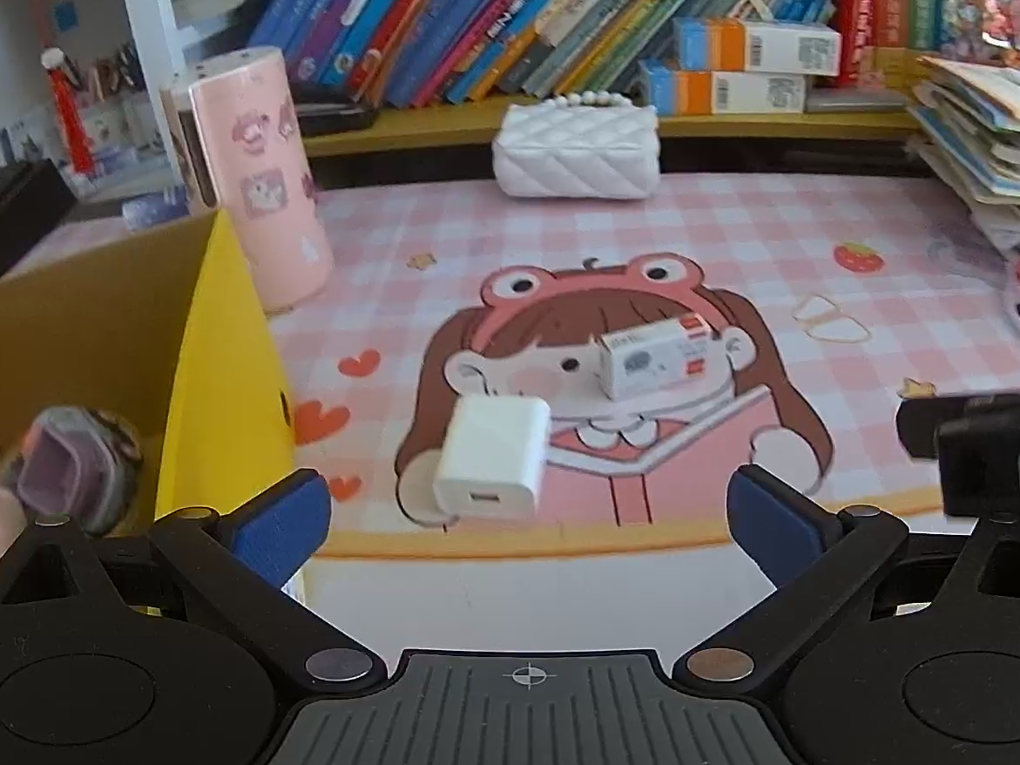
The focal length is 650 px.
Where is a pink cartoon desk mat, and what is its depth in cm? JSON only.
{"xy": [705, 230], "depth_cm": 44.8}
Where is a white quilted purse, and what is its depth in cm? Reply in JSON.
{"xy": [574, 147], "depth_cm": 45.4}
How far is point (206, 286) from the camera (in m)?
0.21
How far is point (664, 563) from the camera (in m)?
0.24
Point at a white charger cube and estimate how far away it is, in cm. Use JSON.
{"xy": [493, 457], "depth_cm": 26.0}
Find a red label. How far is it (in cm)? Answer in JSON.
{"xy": [695, 367], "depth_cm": 31.9}
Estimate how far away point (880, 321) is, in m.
0.35
